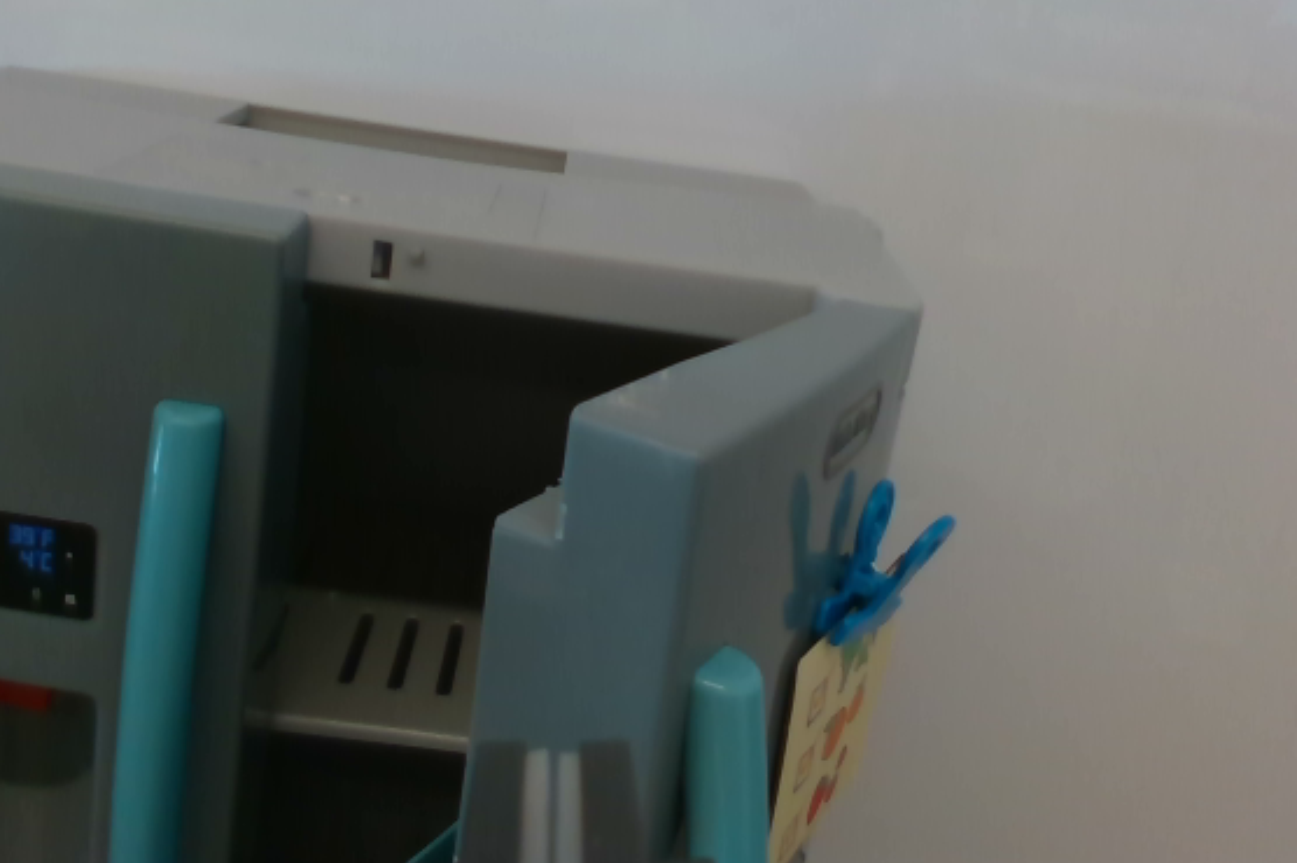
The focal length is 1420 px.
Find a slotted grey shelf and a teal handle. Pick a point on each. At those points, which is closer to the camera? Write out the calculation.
Slotted grey shelf: pixel (376, 661), depth ≈ 51.1 cm
Teal handle: pixel (166, 640), depth ≈ 37.6 cm
Depths: 37.6 < 51.1
Closer: teal handle
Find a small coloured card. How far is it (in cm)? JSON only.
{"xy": [831, 733], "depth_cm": 39.9}
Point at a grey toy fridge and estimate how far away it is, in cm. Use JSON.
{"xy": [505, 222], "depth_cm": 41.9}
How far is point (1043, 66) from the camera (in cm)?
57.0
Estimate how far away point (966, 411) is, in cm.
60.8
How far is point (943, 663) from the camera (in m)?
0.64
